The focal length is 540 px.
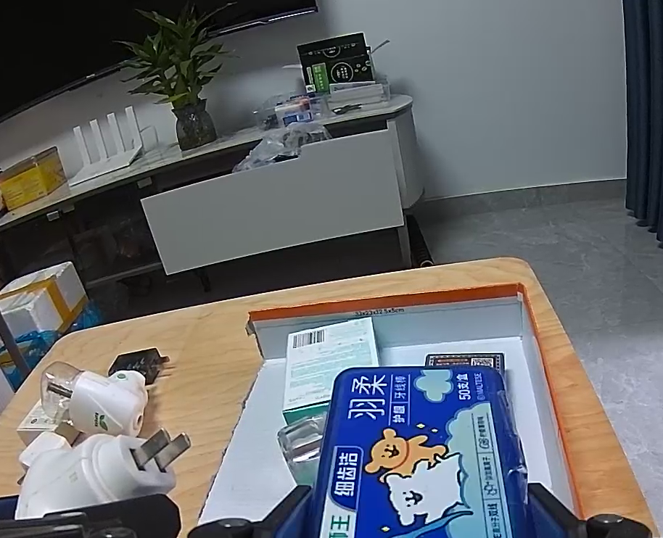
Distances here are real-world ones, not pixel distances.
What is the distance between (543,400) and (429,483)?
0.692ft

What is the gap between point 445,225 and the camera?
1.656 meters

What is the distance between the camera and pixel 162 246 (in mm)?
1266

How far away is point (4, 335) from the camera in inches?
29.23

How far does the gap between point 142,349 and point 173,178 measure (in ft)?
2.839

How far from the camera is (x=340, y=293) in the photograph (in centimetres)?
55.3

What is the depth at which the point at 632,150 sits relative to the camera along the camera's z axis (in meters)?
1.396

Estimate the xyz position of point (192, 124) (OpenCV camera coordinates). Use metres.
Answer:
(-0.372, -0.390, 1.375)

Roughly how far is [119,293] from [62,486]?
1542 millimetres

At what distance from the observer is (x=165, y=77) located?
1.330m

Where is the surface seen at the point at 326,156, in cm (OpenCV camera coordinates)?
(-1.5, -24.7, 116.7)

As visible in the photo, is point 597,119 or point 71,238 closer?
point 71,238

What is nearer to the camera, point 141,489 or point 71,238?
point 141,489

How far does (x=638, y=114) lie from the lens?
1.307 m

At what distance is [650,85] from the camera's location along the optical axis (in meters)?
1.226

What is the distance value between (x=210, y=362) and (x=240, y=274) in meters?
1.150

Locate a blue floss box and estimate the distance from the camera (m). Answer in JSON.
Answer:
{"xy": [423, 483], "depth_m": 0.117}
